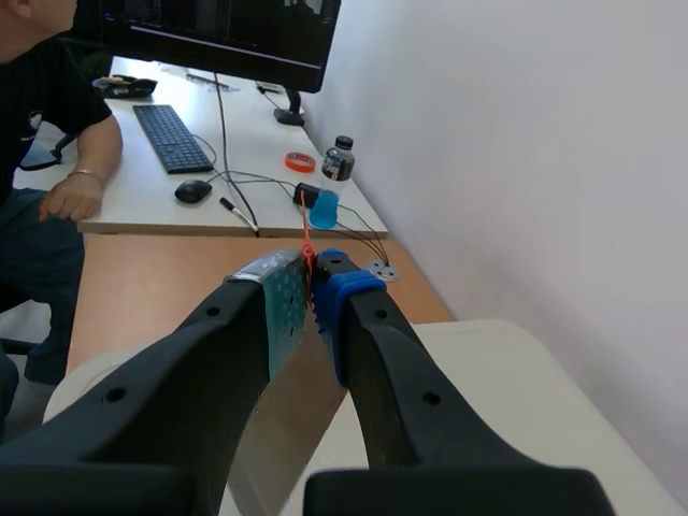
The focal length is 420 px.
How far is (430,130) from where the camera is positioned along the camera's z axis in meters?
0.949

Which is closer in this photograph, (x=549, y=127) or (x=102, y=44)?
(x=549, y=127)

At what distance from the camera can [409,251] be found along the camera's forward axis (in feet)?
3.437

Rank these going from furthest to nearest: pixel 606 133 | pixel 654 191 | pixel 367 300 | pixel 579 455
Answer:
pixel 606 133, pixel 654 191, pixel 579 455, pixel 367 300

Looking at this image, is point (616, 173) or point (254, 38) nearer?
point (616, 173)

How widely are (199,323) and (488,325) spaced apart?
20.55 inches

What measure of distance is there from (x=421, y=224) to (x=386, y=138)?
0.277 meters

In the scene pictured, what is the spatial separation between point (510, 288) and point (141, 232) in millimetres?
734

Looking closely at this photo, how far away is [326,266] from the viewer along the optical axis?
11.6 cm

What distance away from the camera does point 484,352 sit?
0.513 metres

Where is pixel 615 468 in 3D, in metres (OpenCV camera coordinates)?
(0.273, 0.220, 0.429)

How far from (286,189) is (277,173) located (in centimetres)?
8.7

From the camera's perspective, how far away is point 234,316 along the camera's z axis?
0.288ft

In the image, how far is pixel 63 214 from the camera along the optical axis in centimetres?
79.7

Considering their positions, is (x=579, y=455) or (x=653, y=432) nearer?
(x=579, y=455)

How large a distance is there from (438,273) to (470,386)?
0.500m

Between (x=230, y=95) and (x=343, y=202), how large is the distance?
731mm

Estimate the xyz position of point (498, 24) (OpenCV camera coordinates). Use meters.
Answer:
(0.268, -0.422, 0.758)

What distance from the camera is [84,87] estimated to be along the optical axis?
93.8 centimetres

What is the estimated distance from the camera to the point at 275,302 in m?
0.108

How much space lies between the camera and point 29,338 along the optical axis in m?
1.327

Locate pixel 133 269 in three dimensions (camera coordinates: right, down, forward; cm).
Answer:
(-40.3, 2.6, 77.7)

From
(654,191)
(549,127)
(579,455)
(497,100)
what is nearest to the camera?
(579,455)
